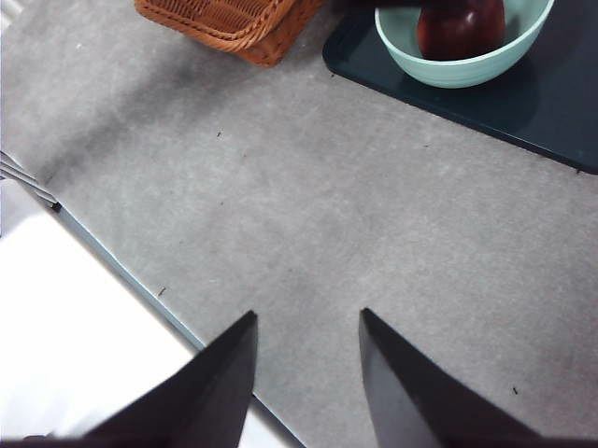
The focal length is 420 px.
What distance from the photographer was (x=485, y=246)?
28.5cm

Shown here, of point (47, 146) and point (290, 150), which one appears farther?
point (47, 146)

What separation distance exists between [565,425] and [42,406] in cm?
39.1

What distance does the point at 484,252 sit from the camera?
0.284m

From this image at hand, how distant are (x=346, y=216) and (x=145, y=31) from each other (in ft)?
1.238

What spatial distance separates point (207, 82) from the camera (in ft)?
1.463

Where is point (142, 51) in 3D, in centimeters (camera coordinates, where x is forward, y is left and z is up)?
(50.7, 19.6, 20.5)

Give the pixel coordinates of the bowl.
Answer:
(467, 56)

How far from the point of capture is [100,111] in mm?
489

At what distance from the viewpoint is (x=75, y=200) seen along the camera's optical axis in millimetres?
445

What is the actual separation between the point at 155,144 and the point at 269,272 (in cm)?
20.3

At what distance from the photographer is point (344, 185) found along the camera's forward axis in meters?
0.341

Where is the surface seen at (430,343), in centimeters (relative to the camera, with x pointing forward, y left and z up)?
(27.4, -8.0, -7.8)

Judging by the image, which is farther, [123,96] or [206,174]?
[123,96]

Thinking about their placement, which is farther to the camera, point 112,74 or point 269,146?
point 112,74

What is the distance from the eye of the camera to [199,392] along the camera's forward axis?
7.9cm

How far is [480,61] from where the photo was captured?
0.274 meters

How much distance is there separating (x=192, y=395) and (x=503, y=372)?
232 millimetres
